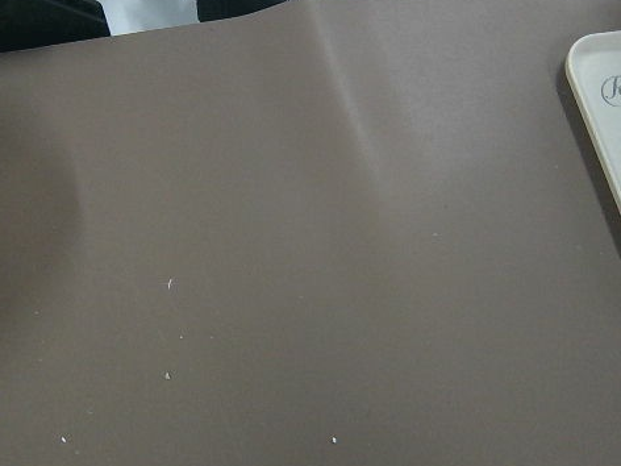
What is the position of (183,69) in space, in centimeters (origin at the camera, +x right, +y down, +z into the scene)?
(-9.7, -12.5, 46.3)

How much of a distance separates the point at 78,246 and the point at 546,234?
33.4cm

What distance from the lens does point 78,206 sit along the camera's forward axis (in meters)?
0.42

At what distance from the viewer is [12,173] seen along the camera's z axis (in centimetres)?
42.3

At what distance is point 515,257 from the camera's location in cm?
44.6

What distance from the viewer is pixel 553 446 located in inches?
16.09

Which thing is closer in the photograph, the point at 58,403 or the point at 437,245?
the point at 58,403

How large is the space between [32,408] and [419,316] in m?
0.26

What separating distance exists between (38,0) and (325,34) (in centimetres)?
21.3

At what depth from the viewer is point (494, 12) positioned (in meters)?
0.51

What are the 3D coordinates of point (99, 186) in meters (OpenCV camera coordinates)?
(-0.148, -0.033, 0.427)

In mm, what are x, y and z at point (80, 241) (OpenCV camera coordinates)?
(-155, 6, 414)

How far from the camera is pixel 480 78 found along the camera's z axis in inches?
19.31

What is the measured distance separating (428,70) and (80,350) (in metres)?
0.33

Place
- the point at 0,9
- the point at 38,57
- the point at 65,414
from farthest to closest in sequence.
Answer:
the point at 38,57, the point at 0,9, the point at 65,414

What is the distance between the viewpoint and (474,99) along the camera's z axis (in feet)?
1.59

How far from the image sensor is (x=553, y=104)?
1.610 ft

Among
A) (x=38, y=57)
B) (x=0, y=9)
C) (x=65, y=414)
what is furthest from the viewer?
(x=38, y=57)

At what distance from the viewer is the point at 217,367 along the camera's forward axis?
39.9cm

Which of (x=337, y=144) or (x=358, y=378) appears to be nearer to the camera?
(x=358, y=378)

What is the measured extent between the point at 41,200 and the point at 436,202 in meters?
0.28

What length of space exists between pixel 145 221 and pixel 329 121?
15.5cm

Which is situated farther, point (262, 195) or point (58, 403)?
point (262, 195)
